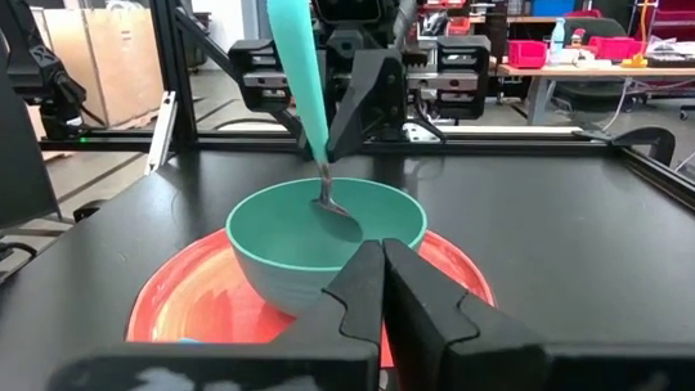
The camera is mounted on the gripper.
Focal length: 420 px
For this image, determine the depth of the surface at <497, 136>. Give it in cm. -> 69.6 cm.
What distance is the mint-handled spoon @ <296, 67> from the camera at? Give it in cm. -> 17.6 cm.
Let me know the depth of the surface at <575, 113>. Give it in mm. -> 2619 mm.
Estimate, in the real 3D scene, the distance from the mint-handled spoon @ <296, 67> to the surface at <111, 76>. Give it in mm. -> 3804 mm.
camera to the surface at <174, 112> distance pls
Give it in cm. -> 68.6 cm.
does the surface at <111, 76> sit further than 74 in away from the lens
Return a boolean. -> True
